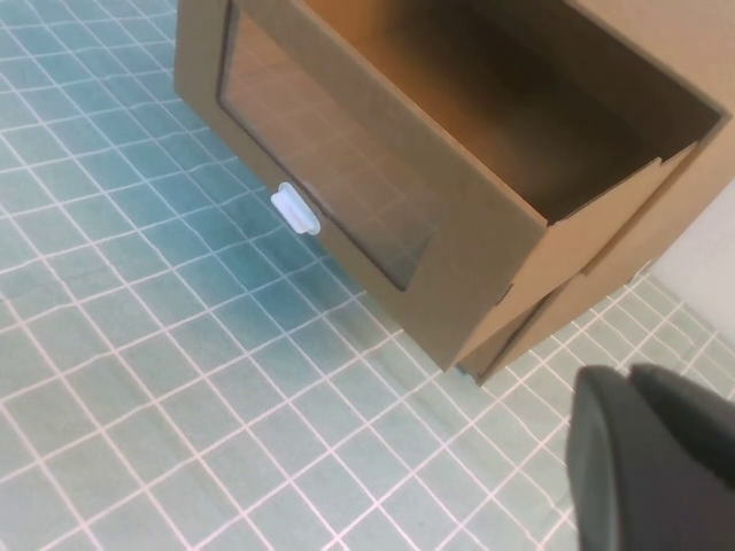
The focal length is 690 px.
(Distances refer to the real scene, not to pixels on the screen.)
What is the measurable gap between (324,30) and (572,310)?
1.237 feet

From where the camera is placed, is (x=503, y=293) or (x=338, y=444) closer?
(x=503, y=293)

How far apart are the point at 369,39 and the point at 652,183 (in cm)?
28.6

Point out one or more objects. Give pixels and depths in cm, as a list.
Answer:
- outer sleeve (656, 40): 43.2 cm

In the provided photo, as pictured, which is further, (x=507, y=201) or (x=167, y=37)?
(x=167, y=37)

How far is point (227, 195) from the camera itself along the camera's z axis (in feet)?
2.073

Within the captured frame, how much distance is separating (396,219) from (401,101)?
0.068 metres

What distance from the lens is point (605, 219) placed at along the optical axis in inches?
14.90

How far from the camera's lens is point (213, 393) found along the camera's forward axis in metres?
0.484

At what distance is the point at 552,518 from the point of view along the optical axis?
0.515m

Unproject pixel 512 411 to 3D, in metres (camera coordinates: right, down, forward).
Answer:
(0.128, 0.106, 0.574)

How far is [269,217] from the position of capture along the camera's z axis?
24.88 inches

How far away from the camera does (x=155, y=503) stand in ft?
1.368

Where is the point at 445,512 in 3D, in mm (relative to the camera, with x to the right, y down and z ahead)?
(60, 160, 485)

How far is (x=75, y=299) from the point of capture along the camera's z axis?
0.497m

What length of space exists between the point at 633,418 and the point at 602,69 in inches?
20.97

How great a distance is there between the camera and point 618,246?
473 mm

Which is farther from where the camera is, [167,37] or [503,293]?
[167,37]
